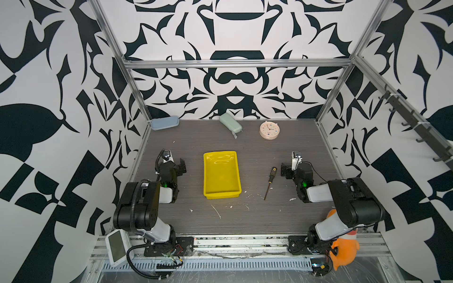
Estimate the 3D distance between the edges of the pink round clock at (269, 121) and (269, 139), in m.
0.13
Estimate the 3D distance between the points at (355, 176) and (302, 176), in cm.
39.3
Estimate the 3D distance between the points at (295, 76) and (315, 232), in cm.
80.4
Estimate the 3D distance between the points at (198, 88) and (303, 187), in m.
0.79
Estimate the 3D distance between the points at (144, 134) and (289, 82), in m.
1.00
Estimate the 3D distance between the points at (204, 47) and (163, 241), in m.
0.88
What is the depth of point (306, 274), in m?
0.70
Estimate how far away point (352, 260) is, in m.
0.69
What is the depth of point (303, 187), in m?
0.76
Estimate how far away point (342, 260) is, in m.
0.69
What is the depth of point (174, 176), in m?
0.77
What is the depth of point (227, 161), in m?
1.05
